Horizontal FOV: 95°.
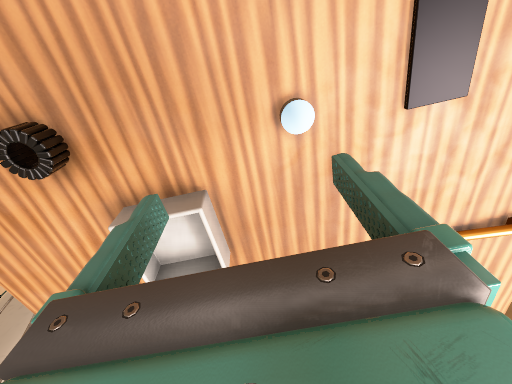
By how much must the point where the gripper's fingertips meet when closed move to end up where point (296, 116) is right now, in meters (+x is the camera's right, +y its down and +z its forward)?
(0.040, -0.060, 0.043)

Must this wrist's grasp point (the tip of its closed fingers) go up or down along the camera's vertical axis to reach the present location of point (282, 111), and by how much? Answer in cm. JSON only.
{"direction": "up", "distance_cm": 6.3}

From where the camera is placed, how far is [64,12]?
163mm

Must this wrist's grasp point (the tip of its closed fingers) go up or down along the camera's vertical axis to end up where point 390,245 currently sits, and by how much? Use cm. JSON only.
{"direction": "down", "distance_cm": 1.6}

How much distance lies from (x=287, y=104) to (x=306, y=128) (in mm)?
26

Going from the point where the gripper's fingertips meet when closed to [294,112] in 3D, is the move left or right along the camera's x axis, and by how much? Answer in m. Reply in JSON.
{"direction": "right", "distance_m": 0.038}

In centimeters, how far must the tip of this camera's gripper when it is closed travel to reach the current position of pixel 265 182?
8.6

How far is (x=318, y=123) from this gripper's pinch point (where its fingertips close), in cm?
10.2

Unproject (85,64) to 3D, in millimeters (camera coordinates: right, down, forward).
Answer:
(-129, -97, 179)

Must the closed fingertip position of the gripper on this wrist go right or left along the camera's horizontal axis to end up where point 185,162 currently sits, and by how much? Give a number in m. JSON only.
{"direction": "left", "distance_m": 0.060}

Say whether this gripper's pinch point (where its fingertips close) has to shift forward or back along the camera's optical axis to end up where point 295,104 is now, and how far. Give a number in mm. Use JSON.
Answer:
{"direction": "forward", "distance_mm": 38}

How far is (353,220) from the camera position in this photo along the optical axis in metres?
0.266

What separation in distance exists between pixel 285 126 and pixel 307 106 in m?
0.023

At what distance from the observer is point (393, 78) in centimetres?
19.3

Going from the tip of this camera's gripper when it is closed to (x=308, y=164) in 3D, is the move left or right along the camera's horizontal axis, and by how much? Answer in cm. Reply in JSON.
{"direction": "right", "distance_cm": 5.7}

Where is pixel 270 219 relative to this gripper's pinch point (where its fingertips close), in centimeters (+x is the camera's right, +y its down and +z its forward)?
(2.3, 3.3, 10.8)

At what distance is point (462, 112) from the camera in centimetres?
21.0

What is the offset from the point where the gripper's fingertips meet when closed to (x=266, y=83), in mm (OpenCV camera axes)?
(15, -85, 38)

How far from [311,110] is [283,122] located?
0.024m

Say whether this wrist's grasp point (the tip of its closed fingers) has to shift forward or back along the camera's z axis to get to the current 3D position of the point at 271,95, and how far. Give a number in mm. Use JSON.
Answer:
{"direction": "forward", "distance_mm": 43}
